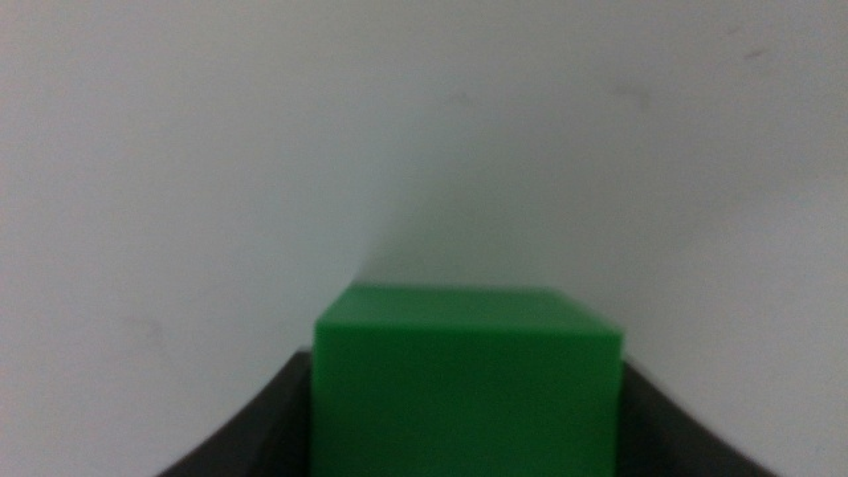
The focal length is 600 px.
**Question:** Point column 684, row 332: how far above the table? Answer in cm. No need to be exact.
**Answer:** 0 cm

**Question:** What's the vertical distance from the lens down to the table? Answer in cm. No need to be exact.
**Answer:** 14 cm

